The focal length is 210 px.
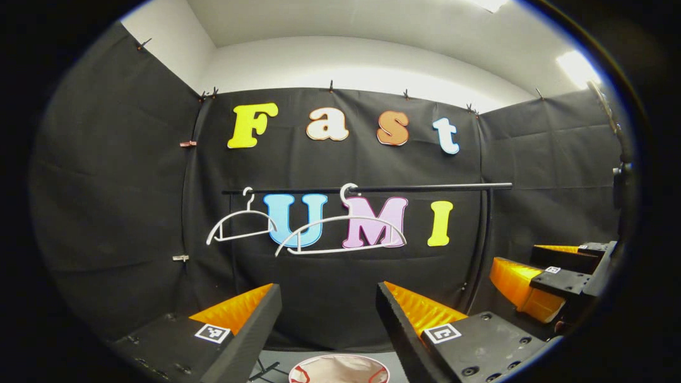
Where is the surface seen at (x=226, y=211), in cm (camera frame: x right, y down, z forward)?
(-61.8, 12.5, 97.2)

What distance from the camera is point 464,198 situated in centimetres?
112.5

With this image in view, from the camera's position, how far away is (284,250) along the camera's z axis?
39.09 inches

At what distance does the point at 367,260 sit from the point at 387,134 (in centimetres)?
82.6

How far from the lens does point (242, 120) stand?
1.034m

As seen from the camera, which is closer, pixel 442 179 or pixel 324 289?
pixel 324 289

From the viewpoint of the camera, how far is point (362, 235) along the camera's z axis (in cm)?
104.2

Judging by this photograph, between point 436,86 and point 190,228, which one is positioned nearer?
point 190,228

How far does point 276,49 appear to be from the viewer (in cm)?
151.5

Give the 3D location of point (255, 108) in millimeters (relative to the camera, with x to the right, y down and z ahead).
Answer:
(-511, -575, 1055)

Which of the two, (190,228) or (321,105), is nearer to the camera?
(190,228)

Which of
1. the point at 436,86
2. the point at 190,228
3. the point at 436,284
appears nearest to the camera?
the point at 190,228

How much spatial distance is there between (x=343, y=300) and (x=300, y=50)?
7.889ft

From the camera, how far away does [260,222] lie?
39.21 inches

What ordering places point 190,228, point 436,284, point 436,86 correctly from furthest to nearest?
point 436,86 > point 436,284 > point 190,228

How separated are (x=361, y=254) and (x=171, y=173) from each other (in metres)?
1.156

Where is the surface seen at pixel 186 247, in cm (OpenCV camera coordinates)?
(-86.1, 35.6, 85.1)

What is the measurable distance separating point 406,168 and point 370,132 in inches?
12.34

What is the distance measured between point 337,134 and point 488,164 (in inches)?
40.23

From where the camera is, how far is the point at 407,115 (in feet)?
3.795

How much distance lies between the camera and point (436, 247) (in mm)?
1085

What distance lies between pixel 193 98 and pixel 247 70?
0.838 meters

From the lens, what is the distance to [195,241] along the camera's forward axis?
89.0 cm
